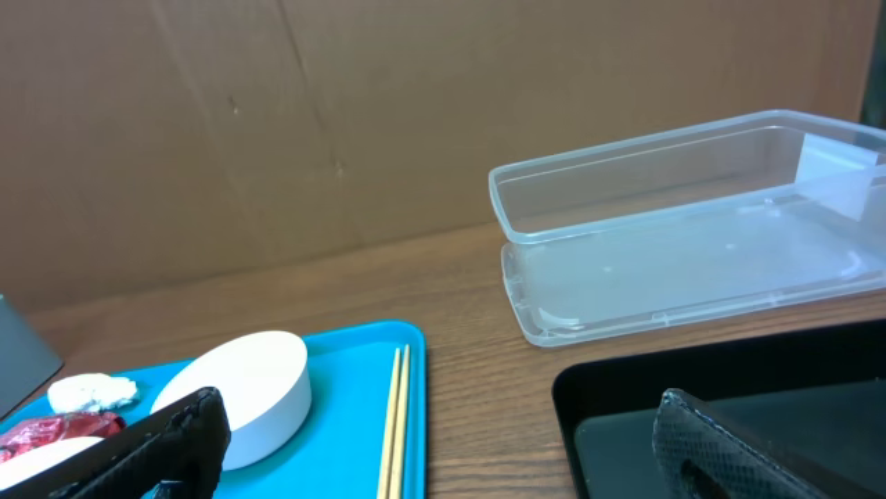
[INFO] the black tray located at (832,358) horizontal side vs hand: Right
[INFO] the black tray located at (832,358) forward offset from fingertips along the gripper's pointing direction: 15.6 cm
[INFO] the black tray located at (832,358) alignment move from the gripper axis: Right: 24.7 cm and down: 10.8 cm
